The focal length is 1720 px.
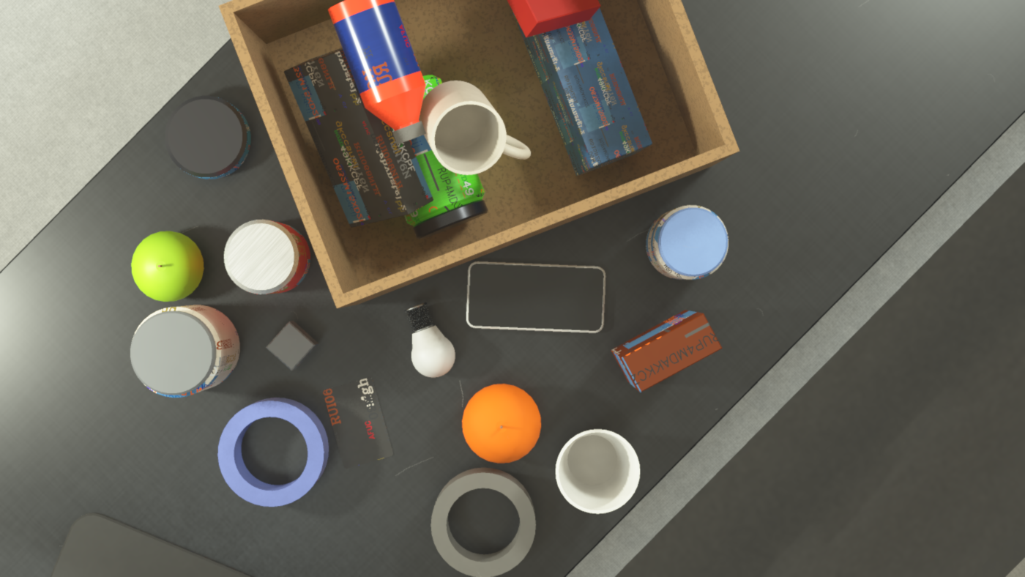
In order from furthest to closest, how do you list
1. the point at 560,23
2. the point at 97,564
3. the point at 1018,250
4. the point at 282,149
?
the point at 1018,250
the point at 97,564
the point at 560,23
the point at 282,149

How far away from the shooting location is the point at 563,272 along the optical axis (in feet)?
5.908

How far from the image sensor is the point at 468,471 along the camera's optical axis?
5.904 feet

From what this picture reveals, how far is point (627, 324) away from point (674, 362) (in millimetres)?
179

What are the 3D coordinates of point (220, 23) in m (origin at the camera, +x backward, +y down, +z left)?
(-2.624, -0.405, 0.447)

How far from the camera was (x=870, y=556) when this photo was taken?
165.9 cm

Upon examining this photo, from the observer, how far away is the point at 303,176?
1646 mm

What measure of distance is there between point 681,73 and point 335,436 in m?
0.523

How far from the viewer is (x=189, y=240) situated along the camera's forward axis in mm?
1767

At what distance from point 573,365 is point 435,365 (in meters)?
0.149

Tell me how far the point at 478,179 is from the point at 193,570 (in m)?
0.507

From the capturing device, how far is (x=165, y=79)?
103.32 inches

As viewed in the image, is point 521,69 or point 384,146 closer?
point 384,146

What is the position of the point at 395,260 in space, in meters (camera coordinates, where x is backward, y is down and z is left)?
(-1.806, -0.030, 0.123)

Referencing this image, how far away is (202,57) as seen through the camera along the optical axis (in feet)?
8.609

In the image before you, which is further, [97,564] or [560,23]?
[97,564]

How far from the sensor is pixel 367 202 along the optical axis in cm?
173.0

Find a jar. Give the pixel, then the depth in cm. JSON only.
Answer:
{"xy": [687, 243], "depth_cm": 167.9}
